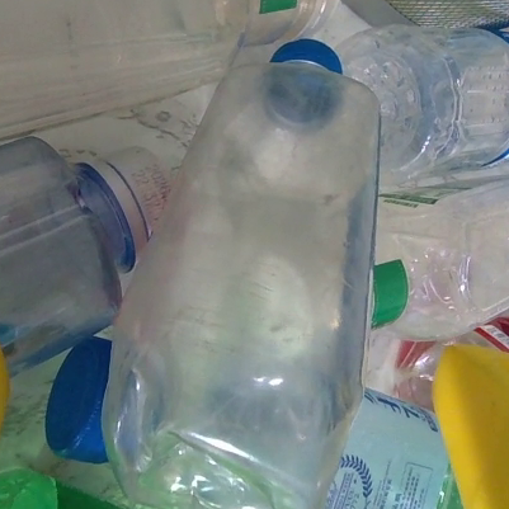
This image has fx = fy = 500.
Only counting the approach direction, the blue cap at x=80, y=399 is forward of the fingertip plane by 2.0cm.
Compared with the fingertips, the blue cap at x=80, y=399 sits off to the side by 3.7cm to the left.
